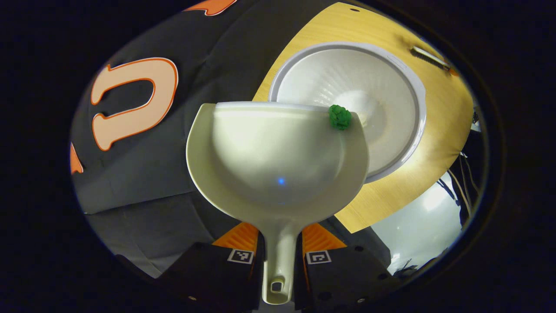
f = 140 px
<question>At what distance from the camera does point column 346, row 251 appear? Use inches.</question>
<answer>2.4 in</answer>
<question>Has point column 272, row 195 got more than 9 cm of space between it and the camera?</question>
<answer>yep</answer>
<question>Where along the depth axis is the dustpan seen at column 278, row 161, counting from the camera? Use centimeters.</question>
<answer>16.1 cm</answer>
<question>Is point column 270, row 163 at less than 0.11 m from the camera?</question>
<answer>nope</answer>
